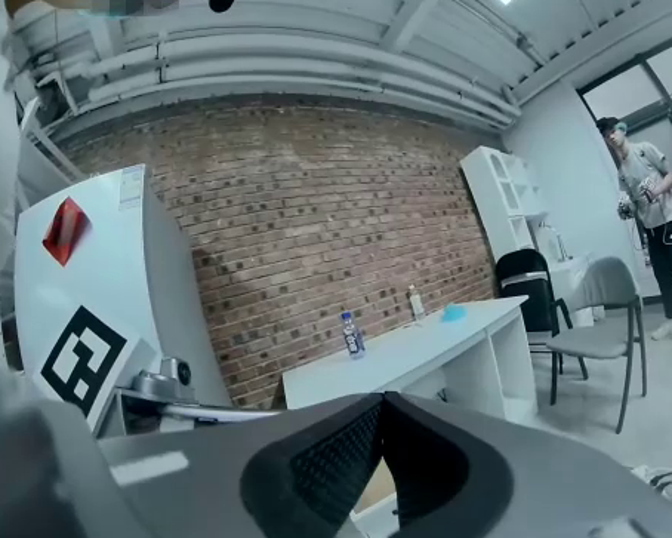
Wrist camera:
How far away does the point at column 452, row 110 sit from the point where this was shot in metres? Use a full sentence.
The point at column 452, row 110 is at a depth of 1.87 meters.

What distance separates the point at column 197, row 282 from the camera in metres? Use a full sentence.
The camera depth at the point at column 197, row 282 is 1.08 meters.

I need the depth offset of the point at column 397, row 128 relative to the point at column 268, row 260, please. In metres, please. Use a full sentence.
The camera's distance to the point at column 397, row 128 is greater than its distance to the point at column 268, row 260 by 0.51 meters.

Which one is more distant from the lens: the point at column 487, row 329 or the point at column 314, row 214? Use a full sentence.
Of the point at column 487, row 329 and the point at column 314, row 214, the one sitting further away is the point at column 314, row 214.

